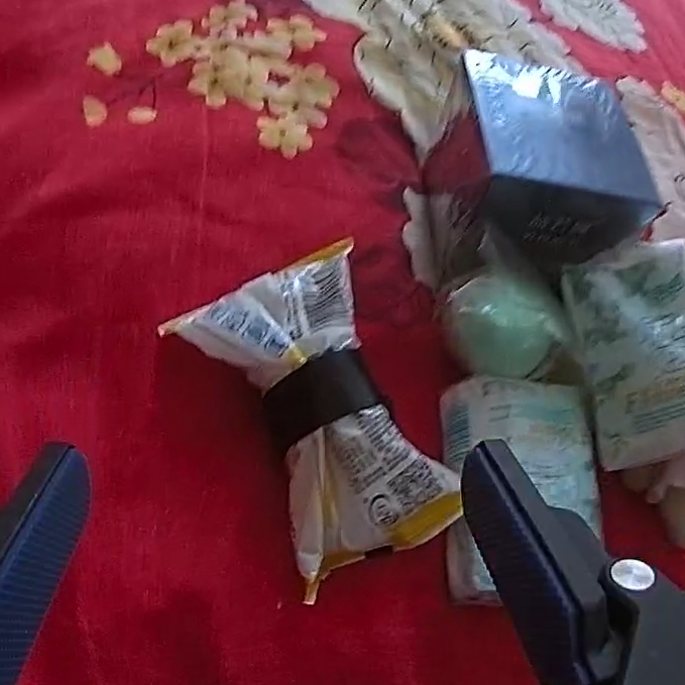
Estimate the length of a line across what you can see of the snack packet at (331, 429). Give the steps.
True size ≈ 9.8 cm
Opposite edges: (251, 281), (396, 548)
Apparent size = √((396 − 251)² + (548 − 281)²) = 304 px
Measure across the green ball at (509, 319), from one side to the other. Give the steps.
True size ≈ 3.6 cm
Opposite edges: (506, 378), (513, 273)
Apparent size = √((513 − 506)² + (378 − 273)²) = 105 px
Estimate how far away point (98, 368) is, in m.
0.20
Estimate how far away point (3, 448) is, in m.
0.18
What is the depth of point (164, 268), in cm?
21.6
